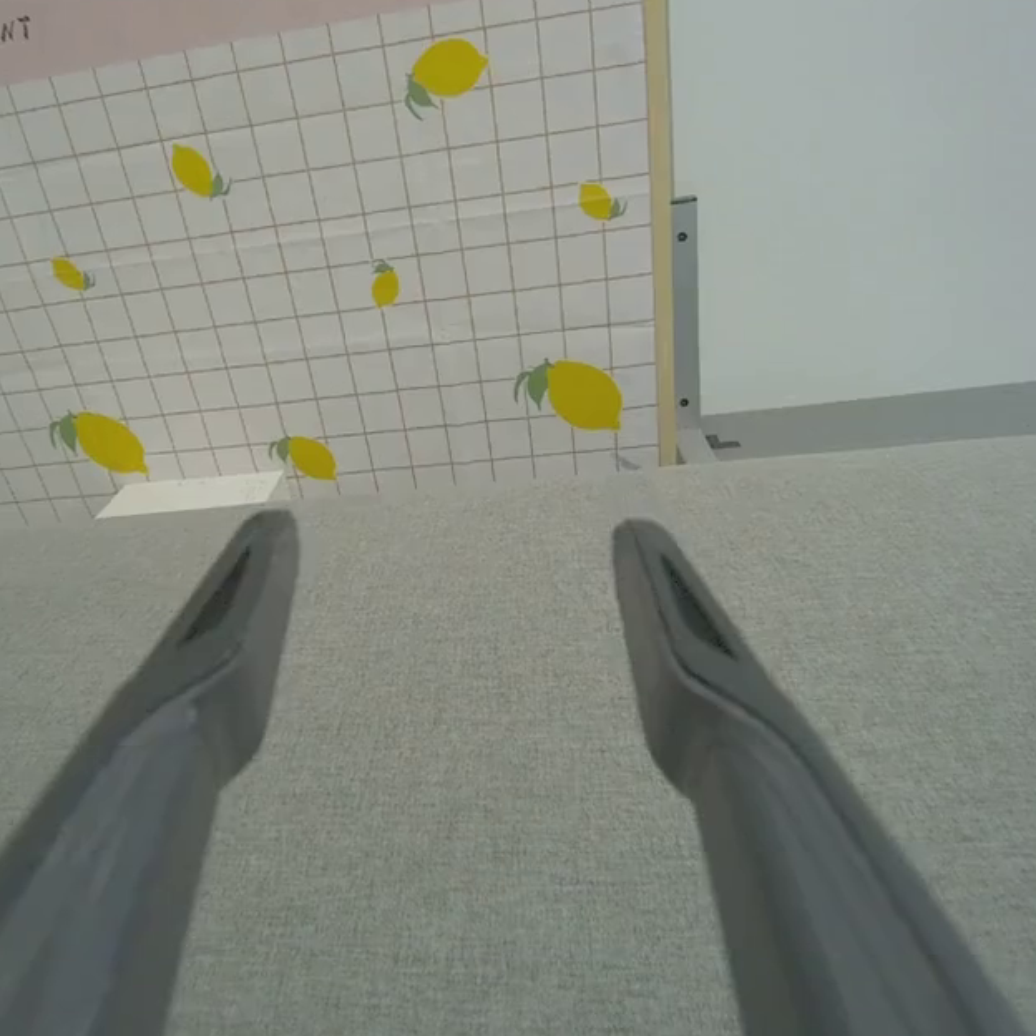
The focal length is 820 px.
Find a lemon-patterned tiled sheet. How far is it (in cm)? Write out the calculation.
Pixel: (266, 253)
Edges: (109, 65), (162, 476)
Size in the image = √((162 − 109)² + (476 − 65)²) = 414 px
Actual size ≈ 47.2 cm
Distance from the camera = focal length × actual size ÷ size in the image = 820 × 47.2 ÷ 414 = 93.5 cm
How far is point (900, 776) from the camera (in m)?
0.228
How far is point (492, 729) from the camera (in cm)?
26.6
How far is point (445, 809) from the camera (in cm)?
24.0
